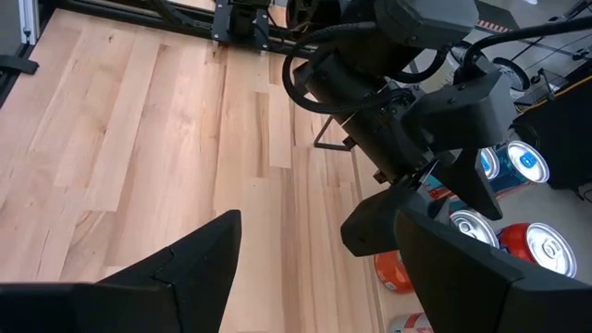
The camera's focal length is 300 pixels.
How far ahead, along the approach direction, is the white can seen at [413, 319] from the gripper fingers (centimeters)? 13 cm
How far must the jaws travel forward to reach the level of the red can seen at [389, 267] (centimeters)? 18 cm
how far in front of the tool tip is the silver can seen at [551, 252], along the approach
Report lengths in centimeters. 14 cm
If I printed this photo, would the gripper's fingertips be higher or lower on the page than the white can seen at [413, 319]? higher
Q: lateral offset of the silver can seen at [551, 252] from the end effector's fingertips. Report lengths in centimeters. right 24 cm
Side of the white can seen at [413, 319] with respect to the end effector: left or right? right
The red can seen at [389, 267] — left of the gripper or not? no
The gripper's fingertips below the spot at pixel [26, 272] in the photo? no
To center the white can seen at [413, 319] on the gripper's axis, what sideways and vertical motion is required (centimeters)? right 11 cm, then down 19 cm
